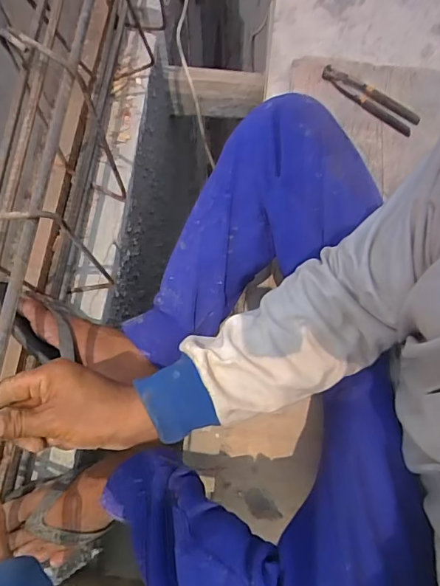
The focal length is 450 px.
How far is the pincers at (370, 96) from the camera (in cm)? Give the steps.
Endpoints: (324, 66), (416, 126)
Actual size ~ 22.7 cm
Apparent size = sqrt((416 - 324)**2 + (126 - 66)**2) = 110 px
Depth = focal length * actual size / apparent size = 450 * 22.7 / 110 = 92.9 cm
